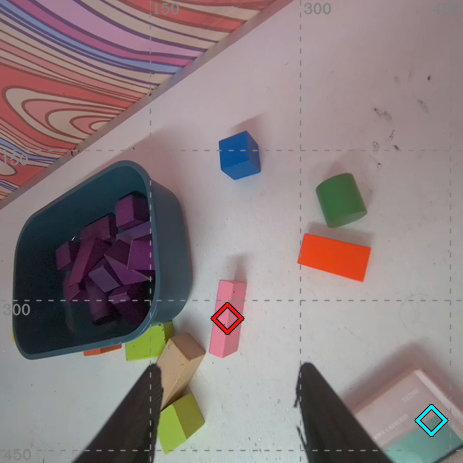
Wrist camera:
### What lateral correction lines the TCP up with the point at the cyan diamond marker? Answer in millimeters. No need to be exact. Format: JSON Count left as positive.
{"left_mm": -127}

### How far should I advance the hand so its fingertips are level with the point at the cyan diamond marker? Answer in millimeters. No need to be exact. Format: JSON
{"result_mm": 34}

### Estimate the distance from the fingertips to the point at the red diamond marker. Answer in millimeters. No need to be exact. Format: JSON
{"result_mm": 132}

